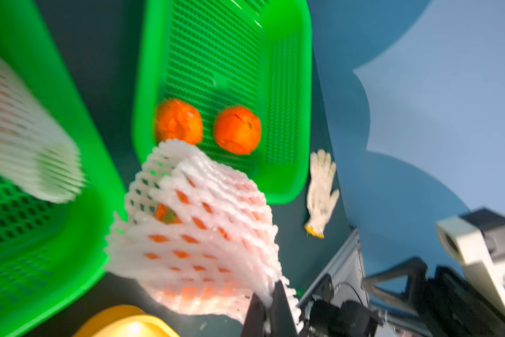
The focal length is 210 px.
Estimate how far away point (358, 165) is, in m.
0.63
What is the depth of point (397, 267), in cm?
26.5
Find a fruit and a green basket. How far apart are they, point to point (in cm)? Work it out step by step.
Fruit: pixel (237, 126), depth ≈ 30.7 cm
Green basket: pixel (226, 39), depth ≈ 36.7 cm
Difference in the image plane ≈ 15.5 cm
Depth difference = 36.7 - 30.7 = 6.0 cm
Total distance = sqrt(difference in the image plane^2 + depth difference^2) = sqrt(15.5^2 + 6.0^2) = 16.6 cm
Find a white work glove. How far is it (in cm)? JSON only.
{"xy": [322, 201], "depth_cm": 54.9}
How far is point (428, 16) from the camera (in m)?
0.45
